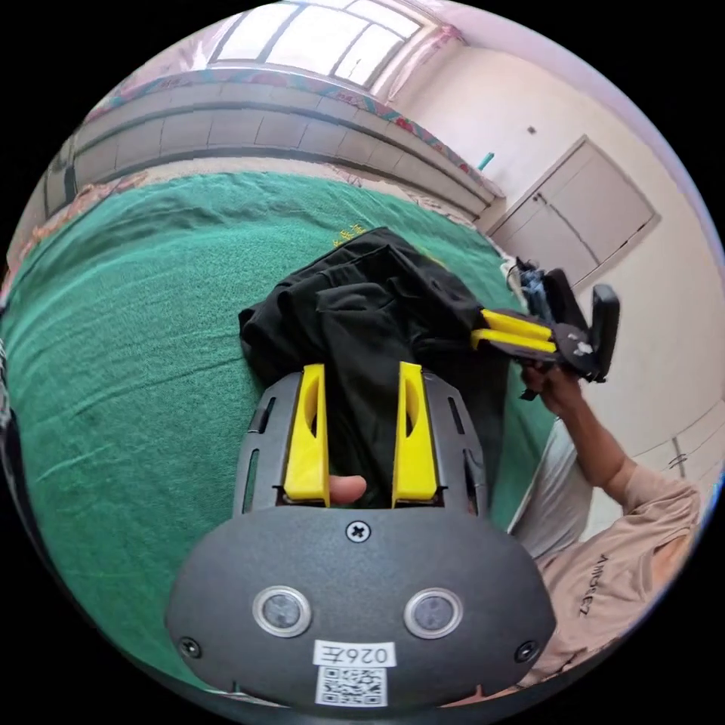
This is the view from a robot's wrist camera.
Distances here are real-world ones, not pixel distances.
- dist the spot at <278, 266> to the spot at <504, 200>: 2.859 meters
- the spot at <504, 200> depth (from camera): 1.657 meters
- the spot at <342, 226> z distance from camera: 0.379 meters
- distance from camera to the spot at <285, 239>: 0.300 meters
- farther of the spot at <228, 399> and the spot at <278, 266>: The spot at <278, 266>
- est. distance the spot at <228, 399> to the spot at <342, 226>: 0.389 meters
- camera range gap the spot at <475, 235> over the spot at <242, 222>: 0.539 meters
- direct distance the spot at <285, 239>–the spot at <242, 222>: 0.091 meters
